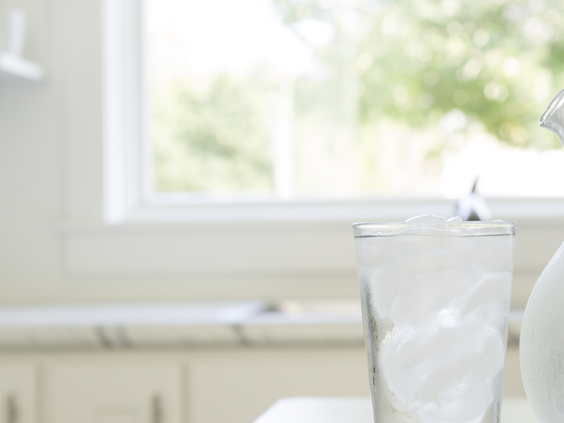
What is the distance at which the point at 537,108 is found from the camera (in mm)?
2086

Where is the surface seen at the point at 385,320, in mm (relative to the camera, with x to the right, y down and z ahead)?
(49, 52, 423)

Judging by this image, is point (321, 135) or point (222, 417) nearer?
point (222, 417)

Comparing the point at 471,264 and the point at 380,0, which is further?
the point at 380,0

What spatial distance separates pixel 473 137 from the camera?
6.91ft

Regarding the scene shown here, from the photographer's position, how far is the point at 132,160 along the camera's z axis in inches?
86.2

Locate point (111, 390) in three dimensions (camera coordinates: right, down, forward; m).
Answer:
(-0.28, 0.29, 1.52)

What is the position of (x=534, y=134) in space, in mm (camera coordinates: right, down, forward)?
(596, -184, 2073)

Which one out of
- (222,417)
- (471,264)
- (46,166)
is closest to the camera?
(471,264)

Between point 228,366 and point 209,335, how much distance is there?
0.20 feet

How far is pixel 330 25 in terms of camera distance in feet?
7.13

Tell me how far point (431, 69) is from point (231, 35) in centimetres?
50

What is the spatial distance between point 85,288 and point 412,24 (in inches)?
38.1

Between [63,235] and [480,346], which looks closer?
[480,346]

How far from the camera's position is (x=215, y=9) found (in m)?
2.25

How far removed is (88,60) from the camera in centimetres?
209

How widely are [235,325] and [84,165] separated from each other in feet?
2.47

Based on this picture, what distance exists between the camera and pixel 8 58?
1902mm

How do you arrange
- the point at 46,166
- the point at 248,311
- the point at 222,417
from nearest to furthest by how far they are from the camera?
the point at 222,417 < the point at 248,311 < the point at 46,166

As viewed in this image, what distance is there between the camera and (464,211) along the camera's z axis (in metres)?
1.42

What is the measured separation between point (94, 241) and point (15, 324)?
52cm

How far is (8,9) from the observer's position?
2101 mm

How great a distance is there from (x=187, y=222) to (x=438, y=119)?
0.64 meters
